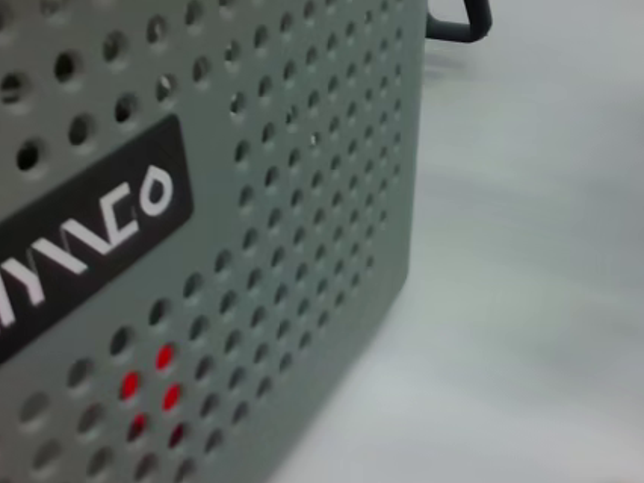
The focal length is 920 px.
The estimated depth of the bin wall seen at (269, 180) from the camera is 8.0 inches.
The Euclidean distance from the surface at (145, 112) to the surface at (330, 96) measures 2.7 inches.
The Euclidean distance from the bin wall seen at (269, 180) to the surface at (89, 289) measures 2.3 inches.
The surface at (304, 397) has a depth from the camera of 9.6 inches.
